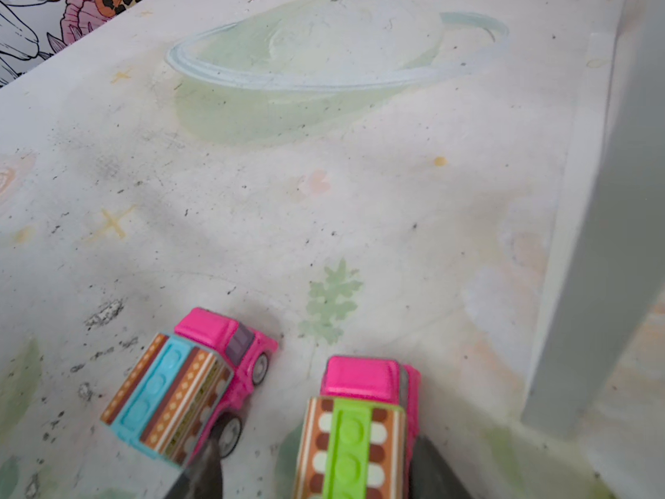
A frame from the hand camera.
Input: How wide is the car at (202, 367) where the fingers would close on it?
Output: ~3.6 cm
Input: Looking at this photo, what's the depth of the car at (202, 367)?
Output: ~11.6 cm
